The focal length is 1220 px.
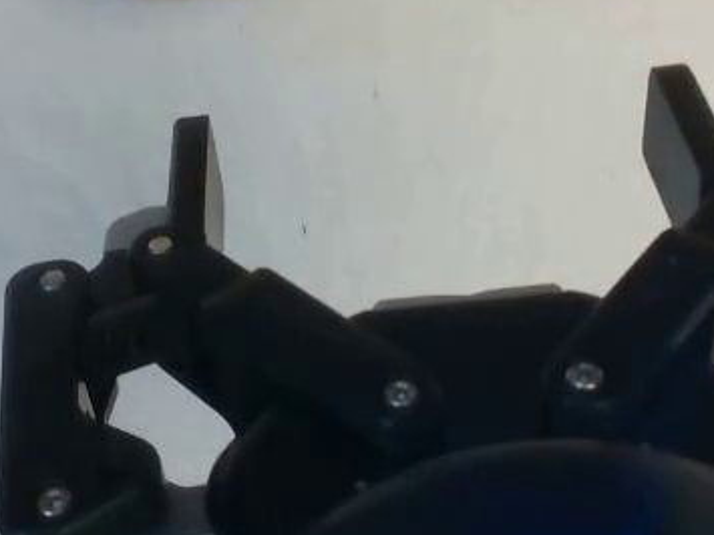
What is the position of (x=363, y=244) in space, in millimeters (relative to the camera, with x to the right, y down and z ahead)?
(3, -10, 511)

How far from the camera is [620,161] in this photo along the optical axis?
496mm

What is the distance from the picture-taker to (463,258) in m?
0.52

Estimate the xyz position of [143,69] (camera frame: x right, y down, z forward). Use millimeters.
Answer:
(-79, -74, 452)

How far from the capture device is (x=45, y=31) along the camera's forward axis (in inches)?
17.30

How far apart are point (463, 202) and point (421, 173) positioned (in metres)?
0.02

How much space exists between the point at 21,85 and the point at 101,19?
4.2 cm

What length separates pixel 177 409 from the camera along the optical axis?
1.840ft

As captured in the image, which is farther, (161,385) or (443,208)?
(161,385)

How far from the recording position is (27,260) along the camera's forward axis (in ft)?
1.65

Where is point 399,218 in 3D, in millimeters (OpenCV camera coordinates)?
(17, -20, 504)

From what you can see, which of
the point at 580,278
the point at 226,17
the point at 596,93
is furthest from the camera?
the point at 580,278

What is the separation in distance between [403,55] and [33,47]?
136 mm

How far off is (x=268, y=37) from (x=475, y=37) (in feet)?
0.25

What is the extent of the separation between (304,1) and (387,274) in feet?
0.43

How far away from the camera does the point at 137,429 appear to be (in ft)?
1.86

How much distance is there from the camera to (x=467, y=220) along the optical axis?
50.7 cm

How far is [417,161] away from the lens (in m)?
0.49

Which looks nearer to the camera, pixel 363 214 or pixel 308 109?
pixel 308 109

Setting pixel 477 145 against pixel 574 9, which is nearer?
pixel 574 9

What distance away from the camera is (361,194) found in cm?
49.5

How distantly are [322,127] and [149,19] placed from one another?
0.259 feet

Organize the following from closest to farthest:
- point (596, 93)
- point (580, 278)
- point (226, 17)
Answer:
point (226, 17) → point (596, 93) → point (580, 278)
